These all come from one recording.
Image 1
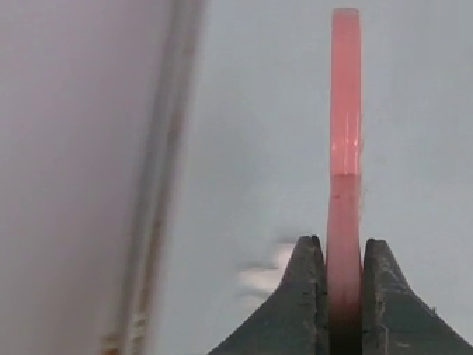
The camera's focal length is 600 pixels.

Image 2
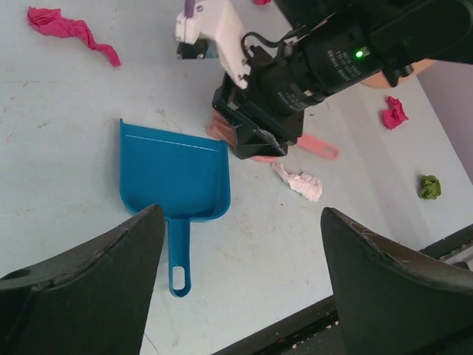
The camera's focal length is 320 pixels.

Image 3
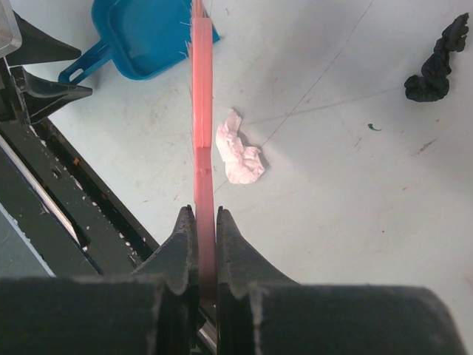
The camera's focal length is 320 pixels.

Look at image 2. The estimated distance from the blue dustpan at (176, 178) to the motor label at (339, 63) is 20.5 centimetres.
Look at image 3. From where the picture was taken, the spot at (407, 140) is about 29.9 centimetres away.
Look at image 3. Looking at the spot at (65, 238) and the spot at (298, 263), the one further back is the spot at (65, 238).
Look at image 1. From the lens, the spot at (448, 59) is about 42.6 centimetres away.
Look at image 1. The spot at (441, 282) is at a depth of 38.7 centimetres.
